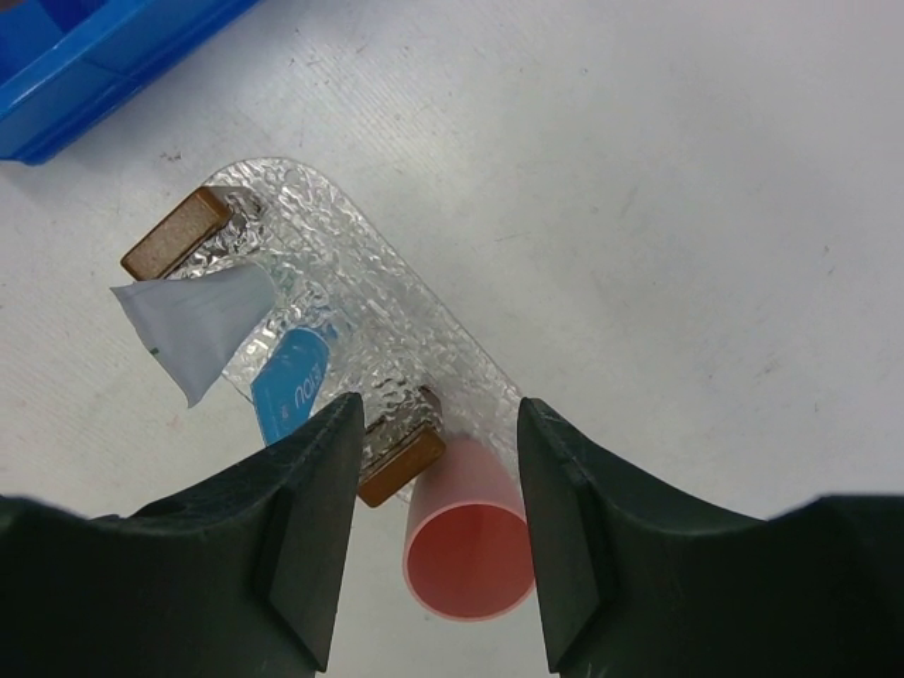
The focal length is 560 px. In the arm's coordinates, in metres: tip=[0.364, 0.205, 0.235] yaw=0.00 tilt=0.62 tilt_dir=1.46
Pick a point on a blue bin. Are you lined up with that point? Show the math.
Blue bin: pixel (76, 57)
Where the gripper would land, going straight down: (415, 280)
Error right in the picture ≈ -0.152 m
Error up in the picture ≈ 0.115 m
Picture right, in the arm's axes = (cos(yaw), sin(yaw)) = (cos(0.00), sin(0.00)) = (1.000, 0.000)
Picture up, in the arm's axes = (-sin(yaw), cos(yaw)) = (0.000, 1.000)
Move = error right × picture right + error up × picture up = -0.152 × (1.000, 0.000) + 0.115 × (0.000, 1.000) = (-0.152, 0.115) m
Target = tip + move = (0.364, 0.205) + (-0.152, 0.115) = (0.212, 0.320) m
Distance to move = √((-0.152)² + 0.115²) = 0.191 m
Lined up (within 0.02 m)? 0.191 ≥ 0.02, so no
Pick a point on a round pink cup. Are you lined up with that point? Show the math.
Round pink cup: pixel (469, 565)
Where the gripper would land, going straight down: (415, 280)
Error right in the picture ≈ 0.031 m
Error up in the picture ≈ -0.169 m
Picture right, in the arm's axes = (cos(yaw), sin(yaw)) = (cos(0.00), sin(0.00)) = (1.000, 0.000)
Picture up, in the arm's axes = (-sin(yaw), cos(yaw)) = (0.000, 1.000)
Move = error right × picture right + error up × picture up = 0.031 × (1.000, 0.000) + (-0.169) × (0.000, 1.000) = (0.031, -0.169) m
Target = tip + move = (0.364, 0.205) + (0.031, -0.169) = (0.395, 0.036) m
Distance to move = √(0.031² + (-0.169)²) = 0.172 m
Lined up (within 0.02 m)? 0.172 ≥ 0.02, so no
